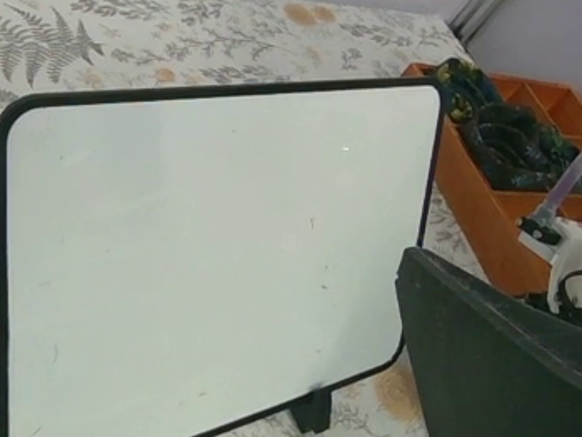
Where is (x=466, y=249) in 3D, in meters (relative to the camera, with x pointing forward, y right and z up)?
(0.709, 0.164, -0.028)

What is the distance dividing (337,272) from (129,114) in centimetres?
18.8

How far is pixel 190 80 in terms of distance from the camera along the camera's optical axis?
0.661m

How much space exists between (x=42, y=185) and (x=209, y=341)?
14.3 cm

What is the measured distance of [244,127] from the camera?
1.221ft

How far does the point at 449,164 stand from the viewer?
728 mm

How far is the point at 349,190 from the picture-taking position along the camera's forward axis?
44.1 centimetres

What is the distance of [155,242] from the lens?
0.359m

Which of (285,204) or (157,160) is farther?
(285,204)

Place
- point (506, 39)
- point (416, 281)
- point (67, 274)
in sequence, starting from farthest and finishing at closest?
point (506, 39)
point (67, 274)
point (416, 281)

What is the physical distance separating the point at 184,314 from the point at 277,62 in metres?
0.418

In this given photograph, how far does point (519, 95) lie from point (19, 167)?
2.268 ft

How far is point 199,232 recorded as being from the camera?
1.229 feet

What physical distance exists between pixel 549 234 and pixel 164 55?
370mm

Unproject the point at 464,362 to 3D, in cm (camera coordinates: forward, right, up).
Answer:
(12.0, 2.7, -2.3)

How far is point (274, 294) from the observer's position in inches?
16.86

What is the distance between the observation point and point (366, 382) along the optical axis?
0.550 m

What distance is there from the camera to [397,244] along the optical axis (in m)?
0.492

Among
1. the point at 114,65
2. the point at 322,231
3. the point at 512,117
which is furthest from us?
the point at 512,117

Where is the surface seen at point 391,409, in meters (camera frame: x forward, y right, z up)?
(0.545, 0.071, -0.139)

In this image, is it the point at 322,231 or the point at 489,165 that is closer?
the point at 322,231

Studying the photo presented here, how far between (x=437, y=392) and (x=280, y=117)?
27.0cm

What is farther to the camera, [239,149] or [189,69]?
[189,69]
